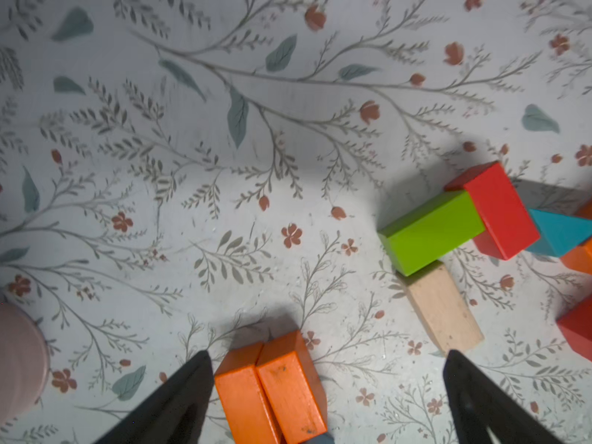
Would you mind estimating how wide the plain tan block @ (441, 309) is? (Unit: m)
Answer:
Roughly 0.031 metres
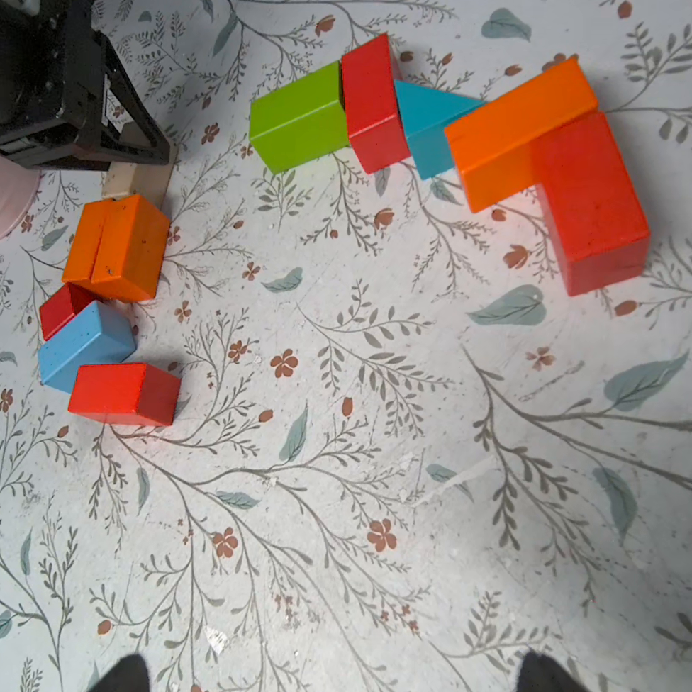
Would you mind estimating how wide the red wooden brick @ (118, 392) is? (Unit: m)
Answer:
Roughly 0.033 metres
